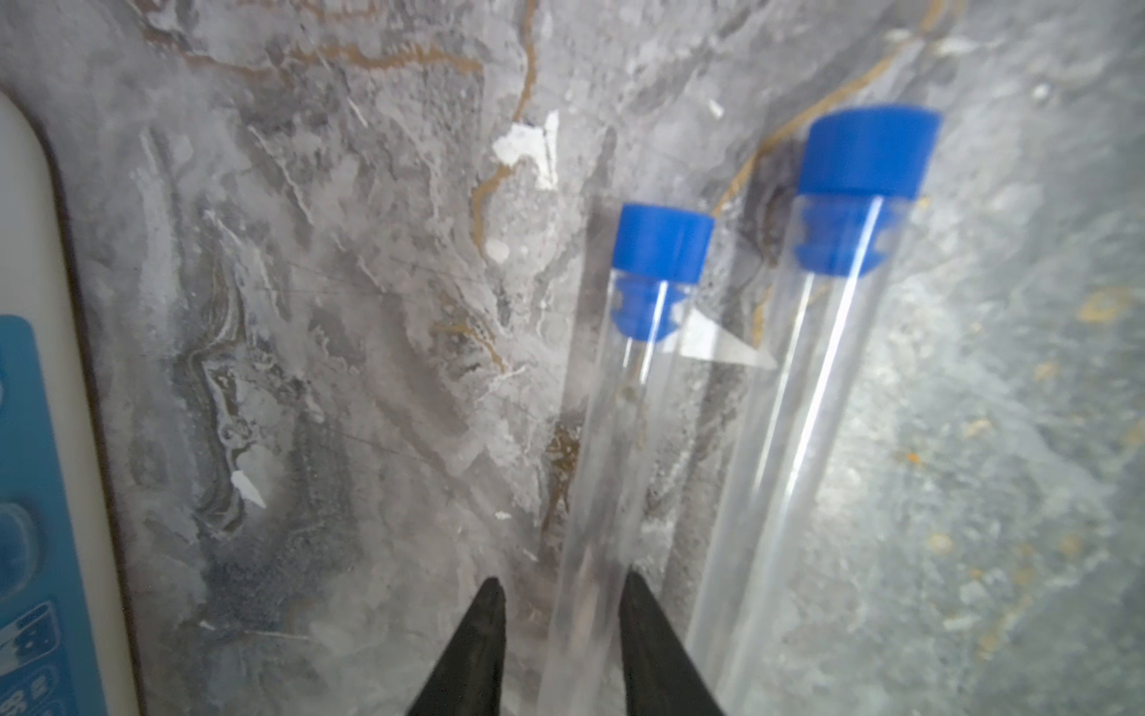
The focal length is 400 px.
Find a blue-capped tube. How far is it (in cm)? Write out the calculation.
Location: (622, 411)
Edges: (578, 455), (652, 470)
Size in the image = sqrt((652 - 578)^2 + (470 - 455)^2) = 76 px
Actual size: about 1.6 cm
Distance = focal length * actual size / size in the image = 400 * 1.6 / 76 = 8.4 cm
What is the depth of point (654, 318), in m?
0.077
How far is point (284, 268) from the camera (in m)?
0.095
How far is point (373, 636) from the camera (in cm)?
12.0
